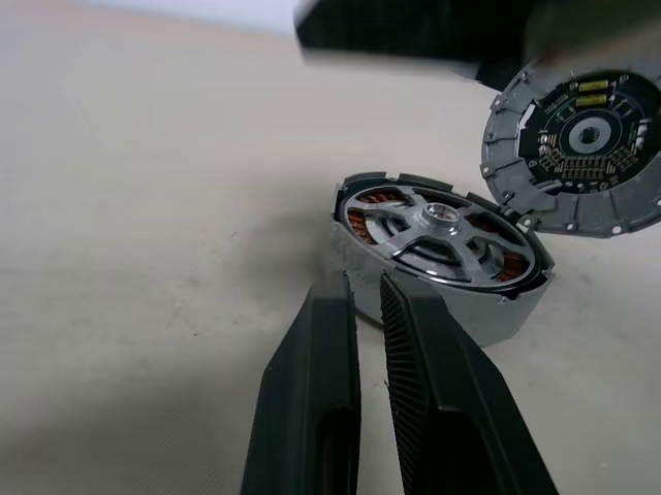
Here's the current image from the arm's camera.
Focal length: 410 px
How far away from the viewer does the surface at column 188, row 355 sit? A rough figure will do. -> roughly 0.12 m
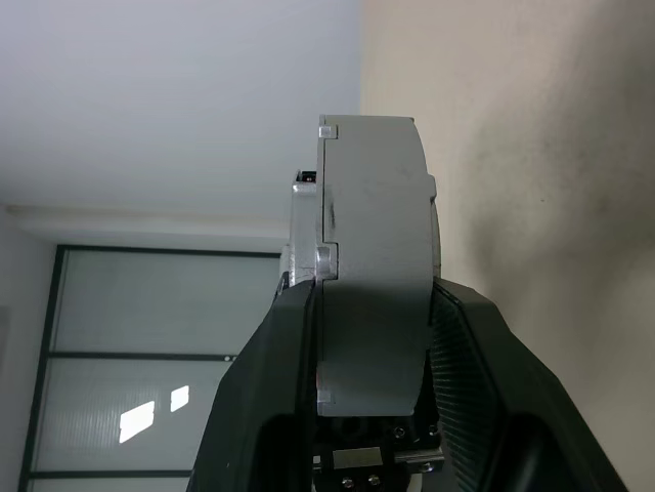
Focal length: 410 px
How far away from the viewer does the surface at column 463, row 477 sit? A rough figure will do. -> roughly 0.07 m
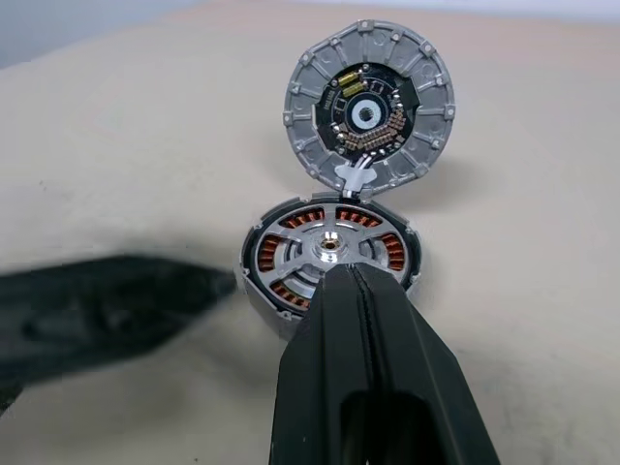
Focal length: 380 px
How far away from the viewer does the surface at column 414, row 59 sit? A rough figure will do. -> roughly 0.19 m
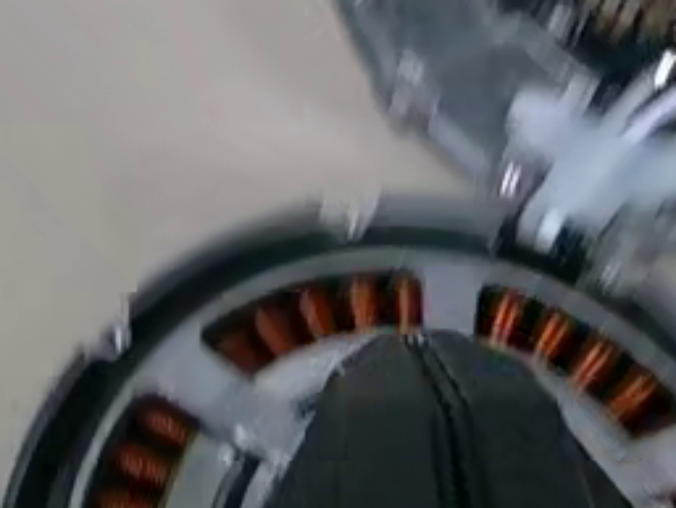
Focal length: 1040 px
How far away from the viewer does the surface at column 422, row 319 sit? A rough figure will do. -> roughly 0.12 m
